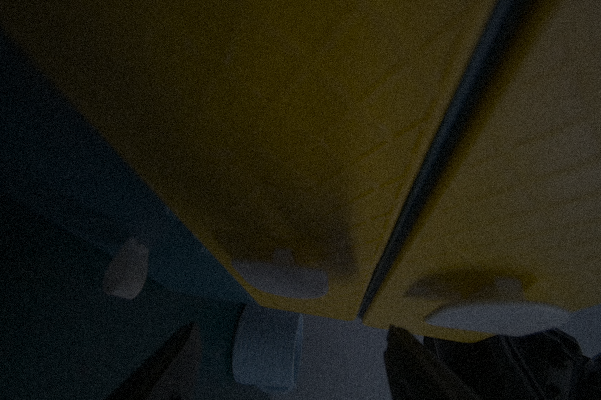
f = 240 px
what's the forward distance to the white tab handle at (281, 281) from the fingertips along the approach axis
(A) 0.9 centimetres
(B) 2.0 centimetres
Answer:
(A) 0.9 centimetres
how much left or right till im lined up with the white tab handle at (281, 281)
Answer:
left 0.5 centimetres
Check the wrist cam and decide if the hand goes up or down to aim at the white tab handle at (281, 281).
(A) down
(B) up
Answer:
(B) up
